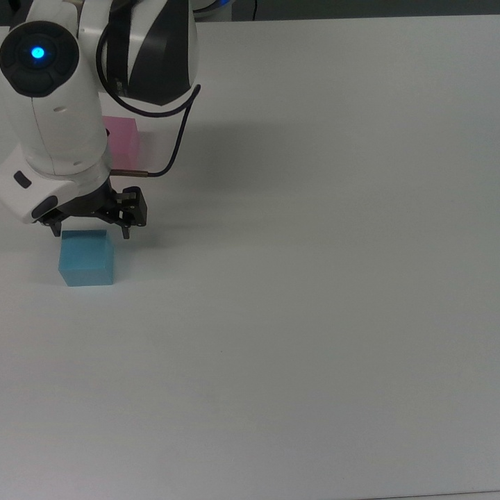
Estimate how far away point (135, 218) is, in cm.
78.8
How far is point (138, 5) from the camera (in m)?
0.604
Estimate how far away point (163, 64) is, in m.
0.598
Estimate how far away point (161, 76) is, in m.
0.605
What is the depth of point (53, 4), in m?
0.591
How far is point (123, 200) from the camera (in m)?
0.761
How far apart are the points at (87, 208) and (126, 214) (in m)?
0.095
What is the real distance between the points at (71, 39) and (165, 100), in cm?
12.6
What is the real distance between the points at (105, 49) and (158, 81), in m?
0.058
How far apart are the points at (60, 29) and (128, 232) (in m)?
0.339
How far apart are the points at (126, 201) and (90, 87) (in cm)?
22.2
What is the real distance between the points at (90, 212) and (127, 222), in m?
0.081
